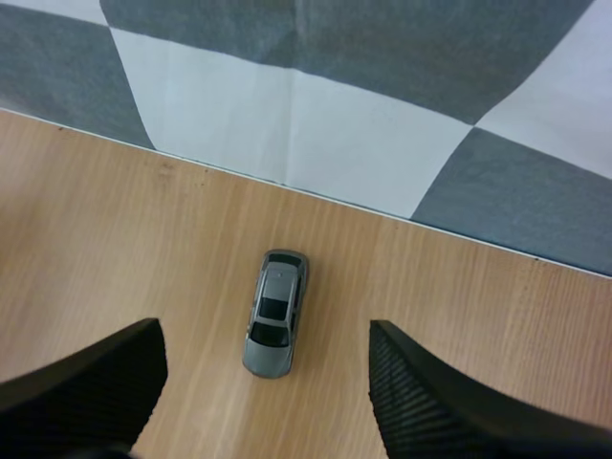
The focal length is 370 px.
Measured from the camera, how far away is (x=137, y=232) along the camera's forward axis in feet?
0.70

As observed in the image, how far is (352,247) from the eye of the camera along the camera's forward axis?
0.21 metres

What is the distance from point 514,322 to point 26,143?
30.5 centimetres

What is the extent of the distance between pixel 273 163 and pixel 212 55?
0.07 meters

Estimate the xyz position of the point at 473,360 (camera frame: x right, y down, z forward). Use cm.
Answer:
(9.3, 7.1, 20.6)

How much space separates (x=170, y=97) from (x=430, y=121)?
121mm

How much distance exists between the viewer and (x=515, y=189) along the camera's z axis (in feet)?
0.55

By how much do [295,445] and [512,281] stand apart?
152 millimetres

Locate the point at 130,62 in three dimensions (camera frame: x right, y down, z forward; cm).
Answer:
(-7.9, -7.6, 16.4)

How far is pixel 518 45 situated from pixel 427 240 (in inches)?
5.07

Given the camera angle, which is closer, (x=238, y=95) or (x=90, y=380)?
(x=90, y=380)

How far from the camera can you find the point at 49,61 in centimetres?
17.6

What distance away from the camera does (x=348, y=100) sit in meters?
0.15

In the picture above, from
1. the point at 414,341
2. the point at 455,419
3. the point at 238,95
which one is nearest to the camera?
the point at 455,419

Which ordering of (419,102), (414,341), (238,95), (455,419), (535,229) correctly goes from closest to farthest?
(455,419) < (414,341) < (419,102) < (238,95) < (535,229)

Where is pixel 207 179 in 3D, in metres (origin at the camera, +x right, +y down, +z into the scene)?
(-0.060, -0.032, 0.218)

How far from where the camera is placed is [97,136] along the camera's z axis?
221 mm

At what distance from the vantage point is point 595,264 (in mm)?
205

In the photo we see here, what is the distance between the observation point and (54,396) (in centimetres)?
6.5

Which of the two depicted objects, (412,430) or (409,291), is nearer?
(412,430)

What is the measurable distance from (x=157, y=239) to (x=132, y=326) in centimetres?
11.9

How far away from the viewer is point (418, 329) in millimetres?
208
